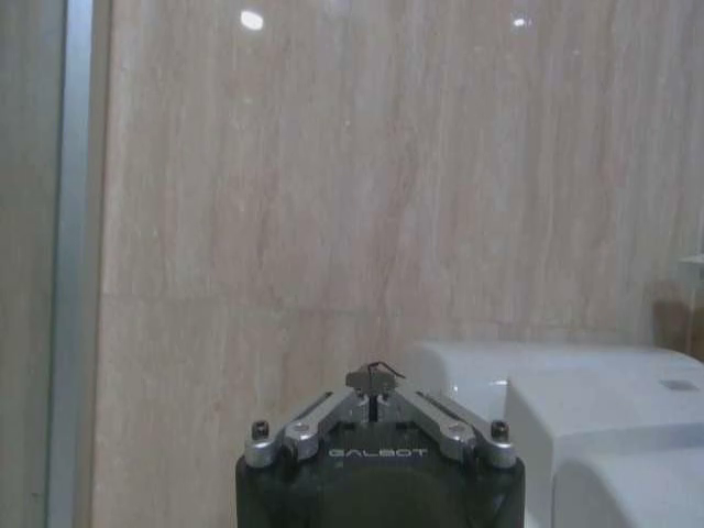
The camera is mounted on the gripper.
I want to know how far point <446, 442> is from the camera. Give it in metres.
approx. 0.123 metres
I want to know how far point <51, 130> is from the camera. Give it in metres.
approx. 0.363 metres
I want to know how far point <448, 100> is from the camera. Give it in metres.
approx. 0.527 metres
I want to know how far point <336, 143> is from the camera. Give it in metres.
approx. 0.481 metres
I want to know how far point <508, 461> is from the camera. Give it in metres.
approx. 0.117 metres
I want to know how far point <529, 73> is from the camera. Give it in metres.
approx. 0.568 metres
